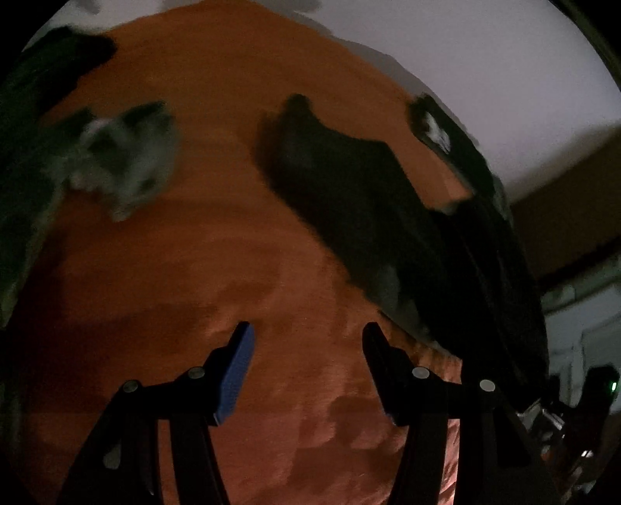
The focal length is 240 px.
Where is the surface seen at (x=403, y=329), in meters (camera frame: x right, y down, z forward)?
(0.109, 0.080, 0.251)

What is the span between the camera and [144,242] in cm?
15.4

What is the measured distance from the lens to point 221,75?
255mm

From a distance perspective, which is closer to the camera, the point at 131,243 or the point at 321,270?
the point at 131,243

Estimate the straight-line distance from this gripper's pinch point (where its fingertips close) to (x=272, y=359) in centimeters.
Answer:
6.4

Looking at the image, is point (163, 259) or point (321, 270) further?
point (321, 270)

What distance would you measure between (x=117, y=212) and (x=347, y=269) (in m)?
0.222

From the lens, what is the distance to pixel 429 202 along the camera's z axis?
0.385 m

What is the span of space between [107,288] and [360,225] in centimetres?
25.6

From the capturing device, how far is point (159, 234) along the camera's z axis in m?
0.162

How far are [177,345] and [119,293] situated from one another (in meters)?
0.059

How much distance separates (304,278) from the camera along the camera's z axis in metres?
0.213

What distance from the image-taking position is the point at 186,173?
0.624 ft

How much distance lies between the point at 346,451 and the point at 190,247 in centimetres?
22.5

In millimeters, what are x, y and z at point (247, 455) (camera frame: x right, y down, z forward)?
(-46, 147, 131)

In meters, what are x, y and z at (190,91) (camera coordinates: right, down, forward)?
(-0.153, -0.217, 0.223)

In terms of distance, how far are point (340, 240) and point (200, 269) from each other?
0.143m

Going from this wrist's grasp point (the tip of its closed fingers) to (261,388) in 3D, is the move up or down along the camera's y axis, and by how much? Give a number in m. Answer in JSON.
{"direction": "down", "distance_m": 0.061}

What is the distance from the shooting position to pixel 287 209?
0.754 ft

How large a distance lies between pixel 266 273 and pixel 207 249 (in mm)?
53

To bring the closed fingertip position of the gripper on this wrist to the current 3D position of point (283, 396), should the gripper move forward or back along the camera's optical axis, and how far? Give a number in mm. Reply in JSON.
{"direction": "forward", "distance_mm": 33}

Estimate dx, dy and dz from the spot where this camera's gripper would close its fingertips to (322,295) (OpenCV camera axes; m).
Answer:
(0.013, -0.003, 0.085)

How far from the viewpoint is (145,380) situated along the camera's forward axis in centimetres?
12.0

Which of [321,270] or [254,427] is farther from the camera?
[321,270]

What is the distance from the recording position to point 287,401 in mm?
163
